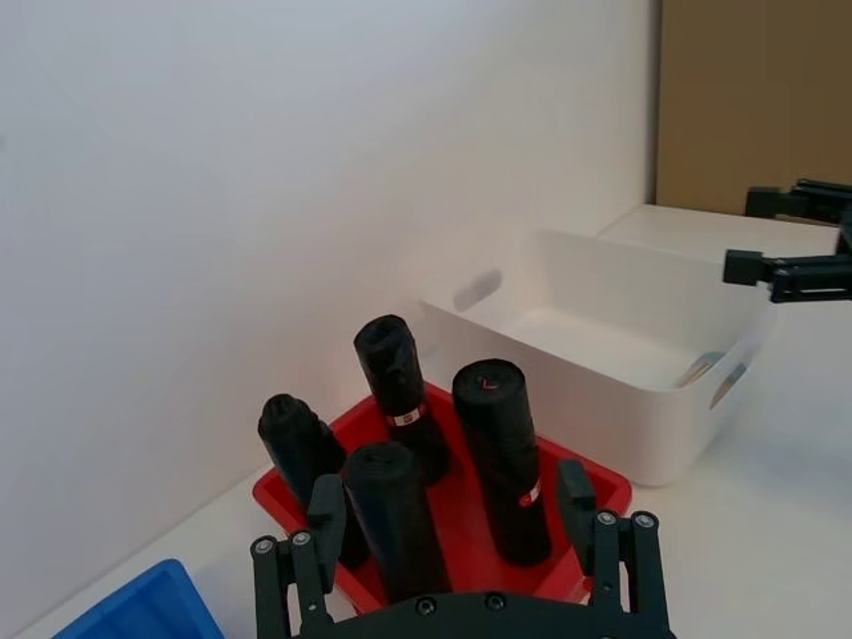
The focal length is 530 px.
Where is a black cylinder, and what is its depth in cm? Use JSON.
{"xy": [489, 389], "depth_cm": 32.6}
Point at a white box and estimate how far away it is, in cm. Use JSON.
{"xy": [605, 322], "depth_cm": 60.9}
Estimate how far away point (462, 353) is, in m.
0.53
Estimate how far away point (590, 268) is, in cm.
59.4
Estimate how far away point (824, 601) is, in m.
0.34
